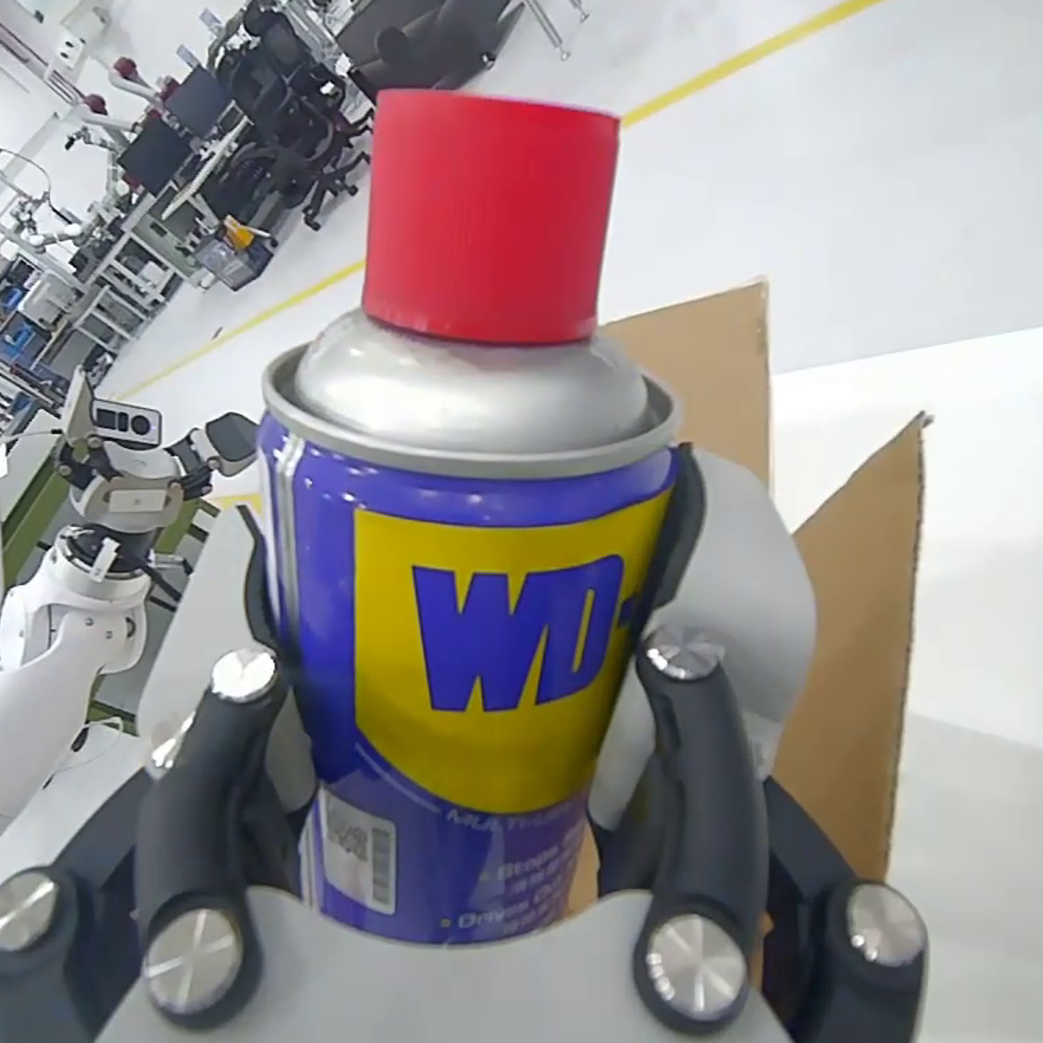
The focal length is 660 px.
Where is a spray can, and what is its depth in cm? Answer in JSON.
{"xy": [468, 459], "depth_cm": 7.5}
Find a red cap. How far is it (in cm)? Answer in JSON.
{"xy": [491, 196], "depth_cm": 7.4}
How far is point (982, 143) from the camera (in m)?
1.28
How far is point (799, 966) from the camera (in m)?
0.07
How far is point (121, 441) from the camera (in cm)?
50.4
